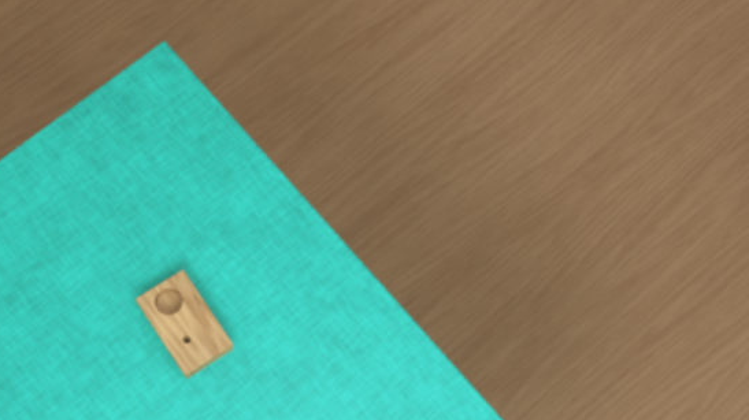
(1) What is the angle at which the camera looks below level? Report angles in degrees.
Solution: roughly 70°
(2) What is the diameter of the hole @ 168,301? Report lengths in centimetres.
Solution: roughly 2.9 cm
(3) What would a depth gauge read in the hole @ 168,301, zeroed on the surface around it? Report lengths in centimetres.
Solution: roughly 1.6 cm
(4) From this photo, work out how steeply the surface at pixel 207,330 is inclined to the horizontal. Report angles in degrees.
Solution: roughly 0°
